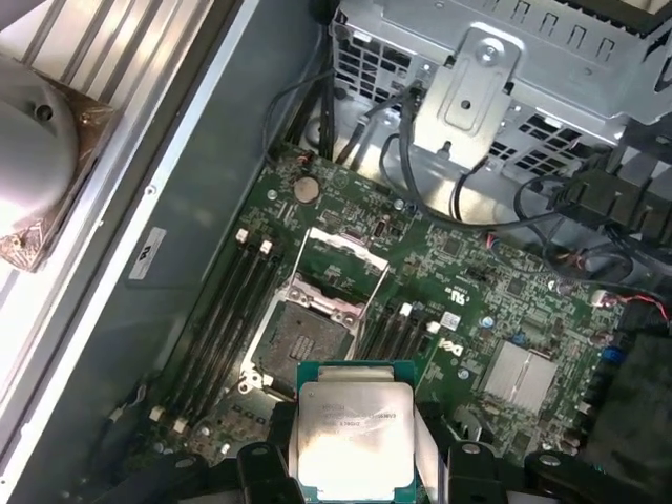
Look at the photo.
Point (322,22) sits 302mm from the camera.
Point (505,171) sits 349mm from the camera.
Point (273,39) sits 246mm from the camera.
Point (562,380) sits 319mm from the camera.
Point (408,292) sits 326mm from the camera.
